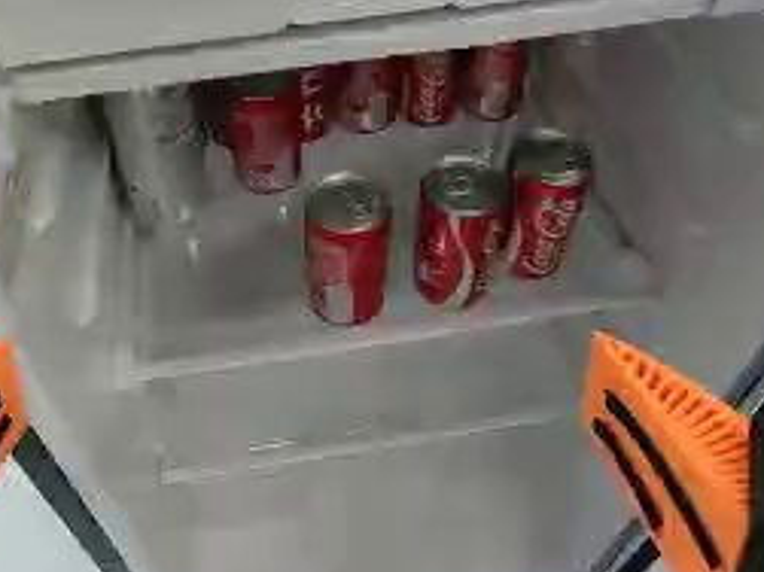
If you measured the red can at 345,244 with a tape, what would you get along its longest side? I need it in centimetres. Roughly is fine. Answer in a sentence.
Judging from the image, the red can at 345,244 is about 11 centimetres long.
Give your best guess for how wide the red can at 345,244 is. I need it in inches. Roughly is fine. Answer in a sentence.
The physical width of the red can at 345,244 comes out to 2 inches.
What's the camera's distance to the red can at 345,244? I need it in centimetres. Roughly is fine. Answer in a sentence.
In camera coordinates, the red can at 345,244 has a depth of 46 centimetres.
